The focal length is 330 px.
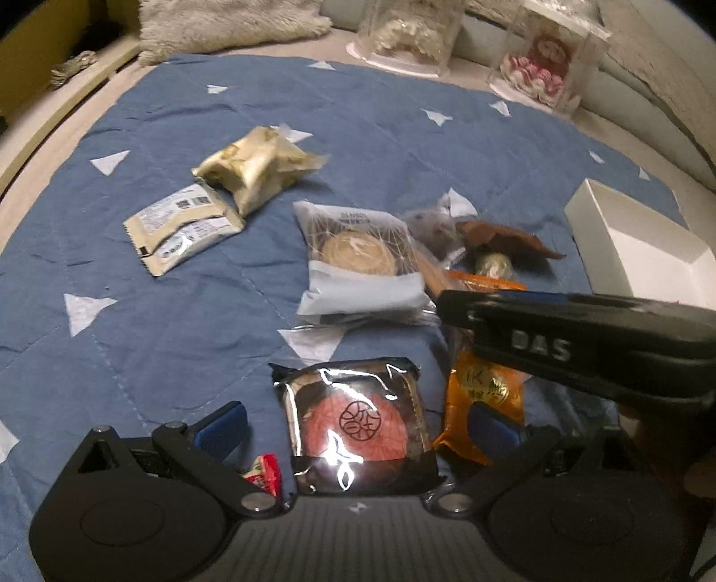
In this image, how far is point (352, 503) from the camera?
0.199ft

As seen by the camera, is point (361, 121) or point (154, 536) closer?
point (154, 536)

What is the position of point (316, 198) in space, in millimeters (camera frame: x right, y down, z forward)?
(-32, -100, 243)

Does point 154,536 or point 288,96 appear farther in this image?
point 288,96

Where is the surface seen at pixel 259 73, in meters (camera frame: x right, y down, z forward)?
(-0.125, -0.321, 0.317)

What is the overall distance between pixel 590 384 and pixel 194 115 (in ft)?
1.23

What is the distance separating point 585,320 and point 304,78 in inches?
16.57

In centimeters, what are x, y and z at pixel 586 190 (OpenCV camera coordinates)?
(22.8, -13.7, 25.4)

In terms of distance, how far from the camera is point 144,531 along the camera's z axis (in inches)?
1.71

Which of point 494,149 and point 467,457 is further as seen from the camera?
point 494,149

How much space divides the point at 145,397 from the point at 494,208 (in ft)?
1.02

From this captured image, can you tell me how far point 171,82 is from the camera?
0.28 meters

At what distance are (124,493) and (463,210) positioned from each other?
0.967ft

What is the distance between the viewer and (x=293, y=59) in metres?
0.35

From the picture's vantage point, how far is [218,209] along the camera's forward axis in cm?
21.0

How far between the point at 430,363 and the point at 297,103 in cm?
30.3

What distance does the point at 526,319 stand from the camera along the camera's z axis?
9.4cm

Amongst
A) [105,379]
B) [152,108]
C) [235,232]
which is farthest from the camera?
[152,108]

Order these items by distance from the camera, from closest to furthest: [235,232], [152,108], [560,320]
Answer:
[560,320] < [235,232] < [152,108]

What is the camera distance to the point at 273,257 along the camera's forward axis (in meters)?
0.21

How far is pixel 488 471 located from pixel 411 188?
25.2 centimetres

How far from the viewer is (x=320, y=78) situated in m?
0.34

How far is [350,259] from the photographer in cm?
19.9
